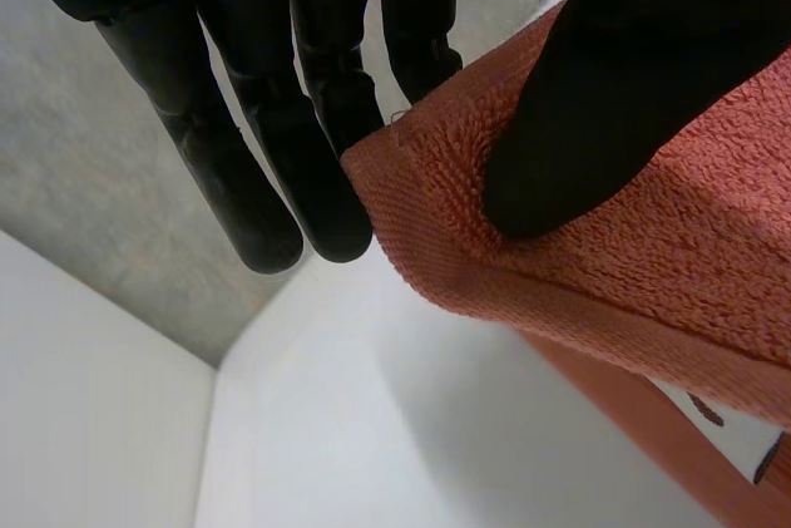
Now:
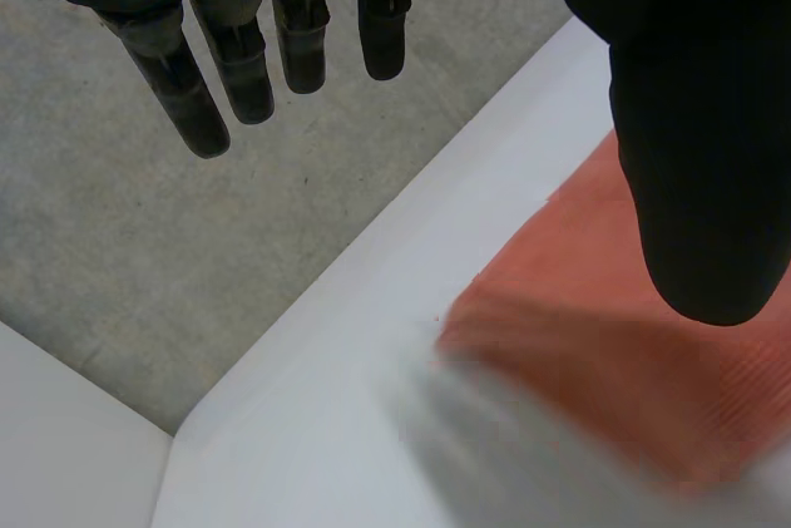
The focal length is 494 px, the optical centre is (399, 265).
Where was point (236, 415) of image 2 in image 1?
[293, 342]
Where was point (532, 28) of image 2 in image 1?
out of view
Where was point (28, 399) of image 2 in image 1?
[54, 327]
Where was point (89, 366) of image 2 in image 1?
[119, 292]
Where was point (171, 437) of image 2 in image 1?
[215, 370]
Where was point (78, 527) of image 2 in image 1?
[125, 469]
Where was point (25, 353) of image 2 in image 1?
[46, 276]
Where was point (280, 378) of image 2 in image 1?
[345, 297]
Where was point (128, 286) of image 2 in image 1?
[156, 199]
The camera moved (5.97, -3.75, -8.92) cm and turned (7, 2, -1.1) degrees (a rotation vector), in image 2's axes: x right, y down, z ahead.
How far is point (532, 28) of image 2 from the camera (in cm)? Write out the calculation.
Match in image 1: out of view, so can't triangulate
Estimated depth ≈ 68.6 cm
